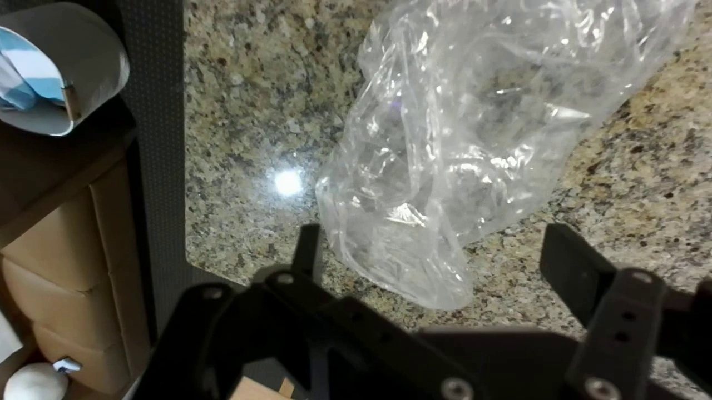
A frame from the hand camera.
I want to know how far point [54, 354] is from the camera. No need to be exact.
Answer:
Roughly 237 cm
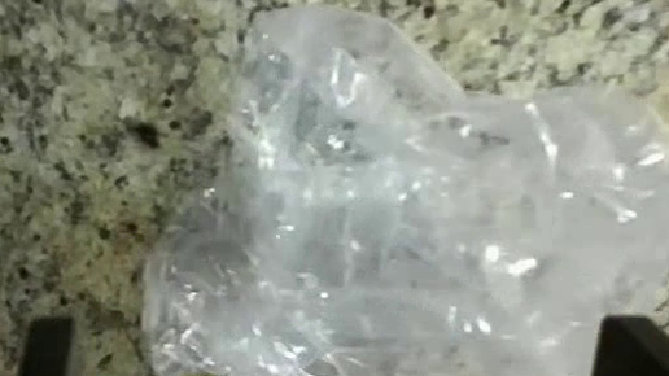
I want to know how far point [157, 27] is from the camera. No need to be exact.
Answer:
Roughly 35 cm
